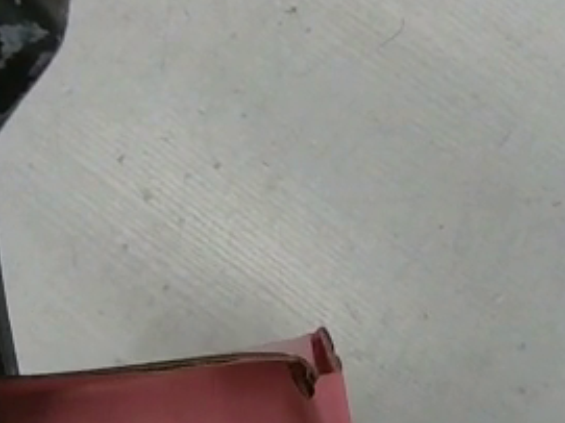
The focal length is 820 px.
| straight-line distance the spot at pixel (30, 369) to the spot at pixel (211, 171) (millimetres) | 100 |
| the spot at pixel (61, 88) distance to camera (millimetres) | 332 |
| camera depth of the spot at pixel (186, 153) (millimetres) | 330 |
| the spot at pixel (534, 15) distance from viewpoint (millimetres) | 344 |
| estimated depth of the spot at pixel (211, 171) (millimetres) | 329 |
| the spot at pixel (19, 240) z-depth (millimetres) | 322 |
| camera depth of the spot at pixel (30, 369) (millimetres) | 315 |
